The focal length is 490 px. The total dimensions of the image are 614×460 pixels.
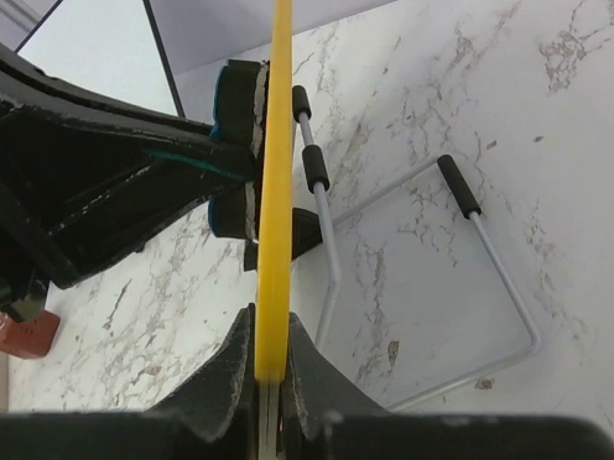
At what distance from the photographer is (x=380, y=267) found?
31.9 centimetres

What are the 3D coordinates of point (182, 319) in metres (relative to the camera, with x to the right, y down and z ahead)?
(-0.113, 0.081, 0.429)

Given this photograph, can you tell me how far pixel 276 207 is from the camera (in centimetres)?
9.1

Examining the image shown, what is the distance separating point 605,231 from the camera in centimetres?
24.3

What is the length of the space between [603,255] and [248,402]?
0.720ft

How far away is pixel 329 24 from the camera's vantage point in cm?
53.6

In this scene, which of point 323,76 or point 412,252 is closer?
point 412,252

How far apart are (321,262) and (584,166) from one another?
17.4 centimetres

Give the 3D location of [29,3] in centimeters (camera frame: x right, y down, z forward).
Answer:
(-44.5, -36.4, 76.1)

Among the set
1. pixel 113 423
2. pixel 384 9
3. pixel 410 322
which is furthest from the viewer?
pixel 384 9

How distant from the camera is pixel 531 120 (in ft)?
1.00

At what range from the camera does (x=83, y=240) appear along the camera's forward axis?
0.569ft

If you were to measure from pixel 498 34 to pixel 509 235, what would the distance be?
0.564 feet

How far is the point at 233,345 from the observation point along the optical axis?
4.31 inches

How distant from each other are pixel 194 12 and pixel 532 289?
0.54 m

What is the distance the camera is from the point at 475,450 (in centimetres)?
3.3

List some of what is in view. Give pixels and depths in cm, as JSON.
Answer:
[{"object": "eraser", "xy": [237, 93], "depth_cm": 17.5}]

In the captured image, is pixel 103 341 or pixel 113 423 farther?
pixel 103 341
